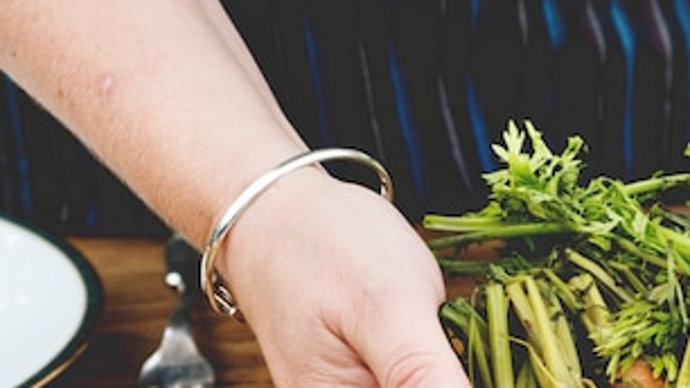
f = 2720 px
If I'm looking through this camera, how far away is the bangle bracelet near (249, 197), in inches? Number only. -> 36.0
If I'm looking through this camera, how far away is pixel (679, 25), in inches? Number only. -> 44.6
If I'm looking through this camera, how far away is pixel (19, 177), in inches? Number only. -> 46.9
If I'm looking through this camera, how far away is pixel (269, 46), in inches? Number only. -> 44.3
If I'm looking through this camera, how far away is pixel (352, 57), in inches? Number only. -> 44.2
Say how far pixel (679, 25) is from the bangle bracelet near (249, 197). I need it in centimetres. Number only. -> 27.5
